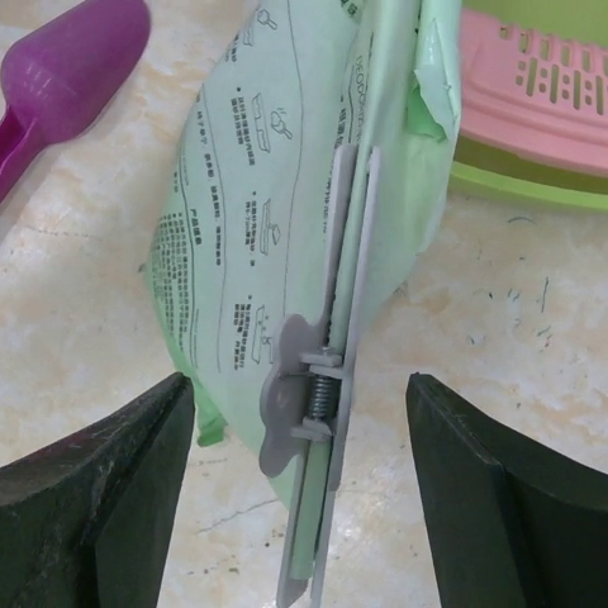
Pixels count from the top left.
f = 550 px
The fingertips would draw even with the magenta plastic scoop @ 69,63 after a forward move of 25.1 centimetres.
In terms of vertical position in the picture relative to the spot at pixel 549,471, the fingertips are further up.
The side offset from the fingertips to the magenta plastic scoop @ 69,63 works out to 14.8 centimetres left.
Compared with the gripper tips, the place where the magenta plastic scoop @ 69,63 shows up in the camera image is higher.
